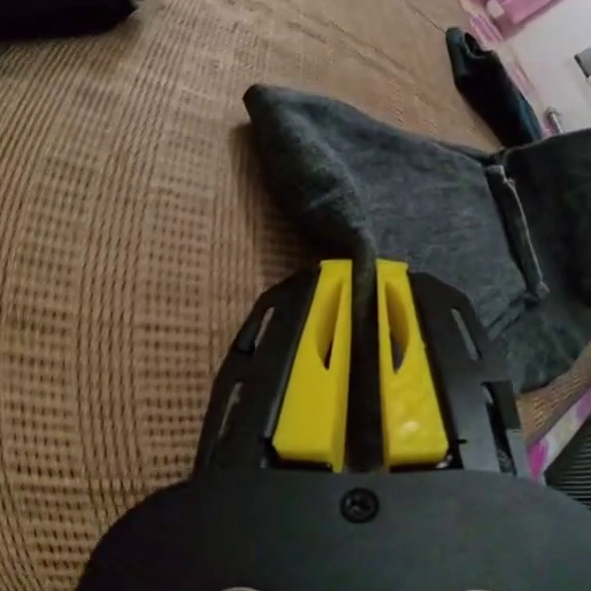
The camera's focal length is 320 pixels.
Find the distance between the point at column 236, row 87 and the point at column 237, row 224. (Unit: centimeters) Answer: approx 10.1 cm
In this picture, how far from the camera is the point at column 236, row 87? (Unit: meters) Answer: I'd say 0.189 m.
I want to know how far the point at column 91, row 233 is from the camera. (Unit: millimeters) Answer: The depth is 132 mm.
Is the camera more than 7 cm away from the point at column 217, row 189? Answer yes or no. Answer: Yes.
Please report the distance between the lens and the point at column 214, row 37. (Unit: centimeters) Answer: 18.8 cm from the camera.
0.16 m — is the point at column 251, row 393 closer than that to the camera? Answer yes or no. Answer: Yes.
